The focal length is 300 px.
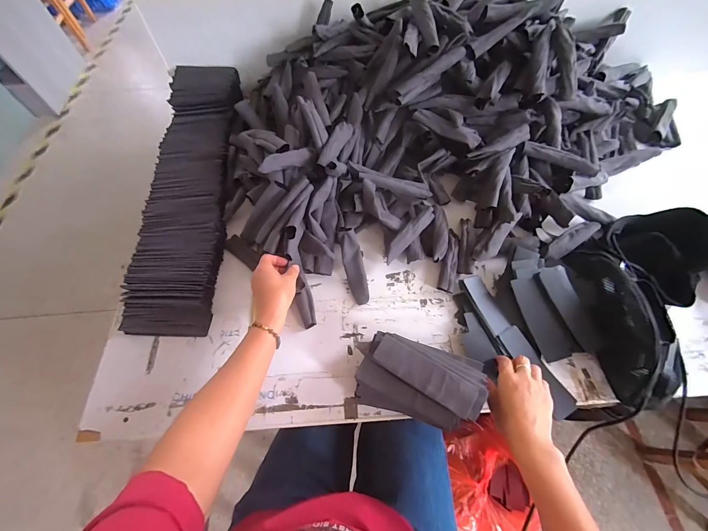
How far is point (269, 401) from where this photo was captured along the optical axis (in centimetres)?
50.2

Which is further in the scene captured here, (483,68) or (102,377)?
(483,68)

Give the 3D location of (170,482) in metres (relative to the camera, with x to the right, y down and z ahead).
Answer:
(-0.174, 0.206, 0.287)

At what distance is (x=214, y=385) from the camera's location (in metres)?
0.386

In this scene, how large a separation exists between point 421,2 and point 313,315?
683 mm

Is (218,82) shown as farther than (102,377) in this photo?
Yes

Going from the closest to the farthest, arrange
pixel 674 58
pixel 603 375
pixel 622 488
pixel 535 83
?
1. pixel 603 375
2. pixel 535 83
3. pixel 674 58
4. pixel 622 488

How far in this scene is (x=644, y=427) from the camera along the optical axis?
110.2cm

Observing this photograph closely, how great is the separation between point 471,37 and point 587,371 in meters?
0.672

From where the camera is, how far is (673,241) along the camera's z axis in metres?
0.566

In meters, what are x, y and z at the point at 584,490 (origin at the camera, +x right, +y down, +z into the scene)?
(0.802, 0.786, 1.057)

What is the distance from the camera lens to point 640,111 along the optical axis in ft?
2.579

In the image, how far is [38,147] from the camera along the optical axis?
1.937m

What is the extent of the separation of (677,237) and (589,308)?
237 millimetres

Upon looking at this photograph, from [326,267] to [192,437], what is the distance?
348mm

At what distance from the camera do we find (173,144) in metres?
0.748

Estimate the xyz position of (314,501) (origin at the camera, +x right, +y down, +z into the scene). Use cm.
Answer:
(-5.4, 32.9, 42.2)

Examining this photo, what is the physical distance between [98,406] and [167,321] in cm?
16.0

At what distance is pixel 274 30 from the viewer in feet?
2.555

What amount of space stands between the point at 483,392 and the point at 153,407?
1.693 feet

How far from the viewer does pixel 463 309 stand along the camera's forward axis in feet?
1.855

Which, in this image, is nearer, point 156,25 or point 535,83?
point 535,83

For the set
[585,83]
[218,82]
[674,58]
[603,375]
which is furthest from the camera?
[674,58]
